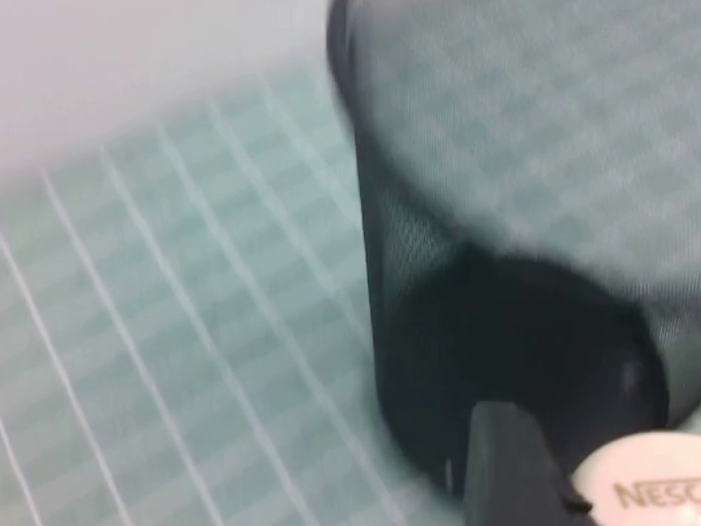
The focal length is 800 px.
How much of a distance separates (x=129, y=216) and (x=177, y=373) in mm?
144

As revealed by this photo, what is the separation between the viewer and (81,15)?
0.561 m

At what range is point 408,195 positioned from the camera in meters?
0.297

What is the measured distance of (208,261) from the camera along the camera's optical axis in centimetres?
59.1

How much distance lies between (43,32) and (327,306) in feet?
0.888

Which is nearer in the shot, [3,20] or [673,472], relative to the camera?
[673,472]

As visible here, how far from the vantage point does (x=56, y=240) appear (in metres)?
0.607

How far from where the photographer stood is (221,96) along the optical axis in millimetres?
684

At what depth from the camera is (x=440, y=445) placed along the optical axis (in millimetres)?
490

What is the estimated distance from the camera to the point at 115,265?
1.943 feet

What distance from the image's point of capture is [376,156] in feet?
0.985

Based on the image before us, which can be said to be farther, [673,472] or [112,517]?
[112,517]

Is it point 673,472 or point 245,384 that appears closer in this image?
point 673,472

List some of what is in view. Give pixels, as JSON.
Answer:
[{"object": "wastebasket", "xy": [507, 231]}]

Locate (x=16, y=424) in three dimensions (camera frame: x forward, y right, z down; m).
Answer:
(0.525, -0.220, 0.107)

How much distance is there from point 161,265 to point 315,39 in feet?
0.797

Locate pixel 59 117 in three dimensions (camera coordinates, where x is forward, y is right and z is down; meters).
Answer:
(0.613, -0.221, -0.110)

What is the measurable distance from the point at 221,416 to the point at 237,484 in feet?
0.157
